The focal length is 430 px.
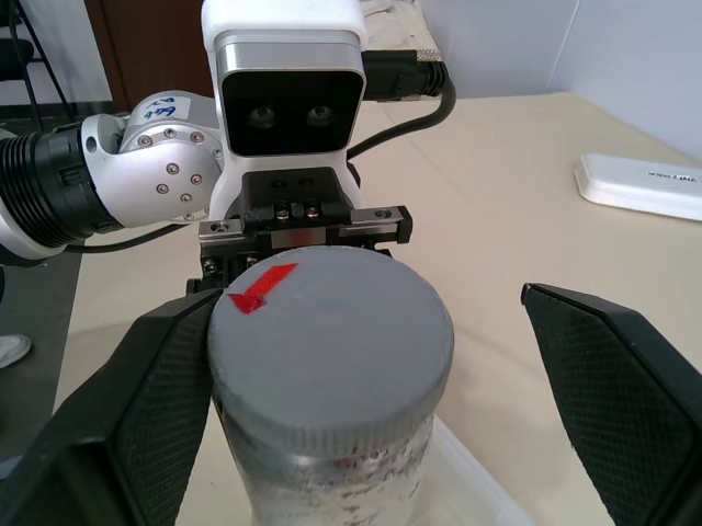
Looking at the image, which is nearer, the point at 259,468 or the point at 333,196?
the point at 259,468

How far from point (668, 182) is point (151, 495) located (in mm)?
655

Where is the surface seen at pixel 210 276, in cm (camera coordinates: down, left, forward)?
(0.5, 4.7, 15.0)

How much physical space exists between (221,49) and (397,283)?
7.9 centimetres

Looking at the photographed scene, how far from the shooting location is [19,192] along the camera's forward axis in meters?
0.211

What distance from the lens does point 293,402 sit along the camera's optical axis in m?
0.073

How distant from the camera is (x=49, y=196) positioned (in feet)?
0.700

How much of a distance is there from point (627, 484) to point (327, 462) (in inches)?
1.89

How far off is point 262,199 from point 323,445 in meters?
0.099

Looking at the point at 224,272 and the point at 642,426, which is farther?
the point at 224,272

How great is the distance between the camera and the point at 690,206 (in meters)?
0.511

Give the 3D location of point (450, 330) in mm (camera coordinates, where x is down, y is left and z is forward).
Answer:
(14, -22, 90)

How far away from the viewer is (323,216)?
0.495 ft

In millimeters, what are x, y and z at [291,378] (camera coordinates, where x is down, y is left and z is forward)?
(20, 9, 76)

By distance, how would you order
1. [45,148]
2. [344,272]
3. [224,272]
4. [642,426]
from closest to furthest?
[642,426] → [344,272] → [224,272] → [45,148]

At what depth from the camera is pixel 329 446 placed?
0.232 feet

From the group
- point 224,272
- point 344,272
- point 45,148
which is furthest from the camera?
point 45,148

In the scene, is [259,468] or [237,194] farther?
[237,194]

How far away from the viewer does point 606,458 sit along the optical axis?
7.2 cm

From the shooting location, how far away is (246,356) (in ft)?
0.261

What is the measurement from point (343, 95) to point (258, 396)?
0.308ft

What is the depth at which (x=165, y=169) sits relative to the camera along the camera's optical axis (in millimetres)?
211

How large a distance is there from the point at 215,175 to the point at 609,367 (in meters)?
0.193
